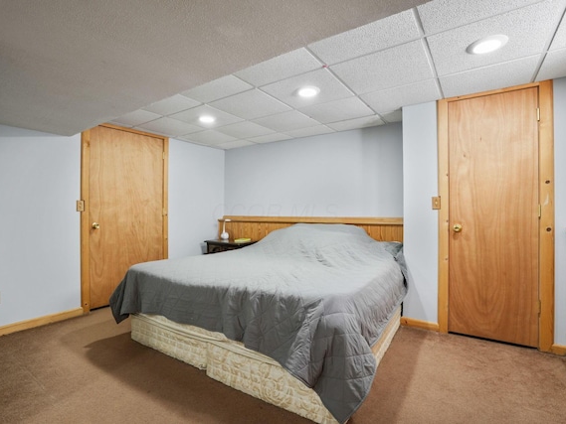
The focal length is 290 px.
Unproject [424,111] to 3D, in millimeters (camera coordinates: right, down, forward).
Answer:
(1329, -948, 2809)

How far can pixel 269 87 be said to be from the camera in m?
2.38

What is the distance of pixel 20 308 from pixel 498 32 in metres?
4.24

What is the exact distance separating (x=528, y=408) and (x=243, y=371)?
1612 millimetres

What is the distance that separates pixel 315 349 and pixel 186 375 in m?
1.04

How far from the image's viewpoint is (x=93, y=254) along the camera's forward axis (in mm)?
3209

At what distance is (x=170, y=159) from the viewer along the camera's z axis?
158 inches

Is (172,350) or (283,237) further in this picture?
(283,237)

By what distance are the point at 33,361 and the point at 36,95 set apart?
188 centimetres

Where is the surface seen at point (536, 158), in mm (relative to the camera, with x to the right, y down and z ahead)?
(2015, -428, 2396)

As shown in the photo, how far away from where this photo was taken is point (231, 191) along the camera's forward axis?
15.6 ft

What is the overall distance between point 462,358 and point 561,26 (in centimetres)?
220

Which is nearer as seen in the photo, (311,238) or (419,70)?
(419,70)

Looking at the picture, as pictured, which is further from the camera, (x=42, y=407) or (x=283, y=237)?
(x=283, y=237)

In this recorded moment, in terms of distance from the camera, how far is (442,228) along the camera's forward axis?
8.95 ft

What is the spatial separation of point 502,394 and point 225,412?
1638 mm

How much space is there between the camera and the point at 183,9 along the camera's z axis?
1.07 m

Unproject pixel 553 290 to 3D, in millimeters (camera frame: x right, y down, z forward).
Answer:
(2083, 606, 2325)

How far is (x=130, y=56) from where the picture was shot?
1.37m

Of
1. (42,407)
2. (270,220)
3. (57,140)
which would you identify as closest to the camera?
(42,407)

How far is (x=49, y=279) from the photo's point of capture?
9.38 ft

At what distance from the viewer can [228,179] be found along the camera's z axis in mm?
4799

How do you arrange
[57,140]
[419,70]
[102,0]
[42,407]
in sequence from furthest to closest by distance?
[57,140]
[419,70]
[42,407]
[102,0]
